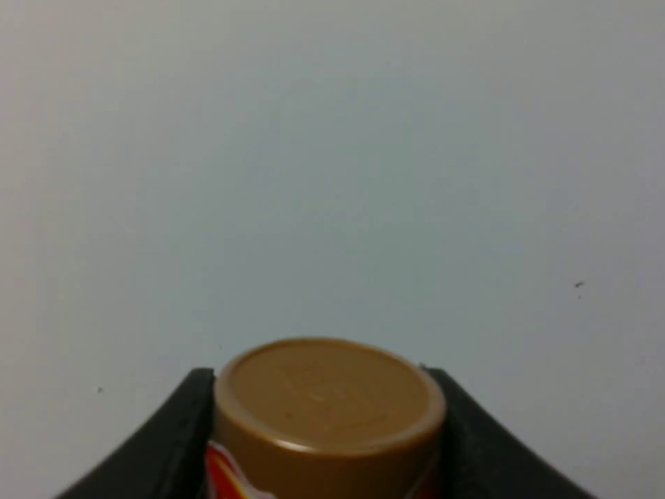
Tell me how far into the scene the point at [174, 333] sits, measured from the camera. Roughly 11.6 in.
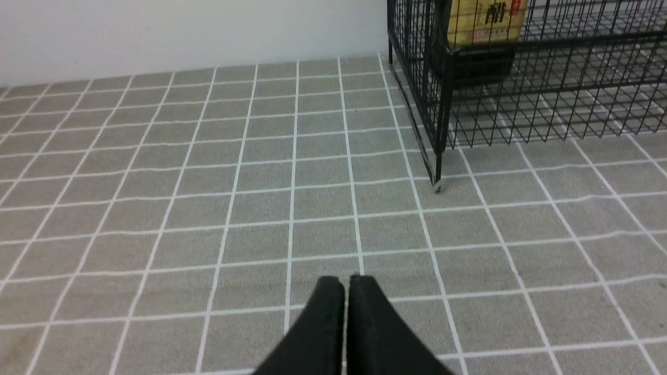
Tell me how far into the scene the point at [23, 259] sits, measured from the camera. Roughly 12.8 in.
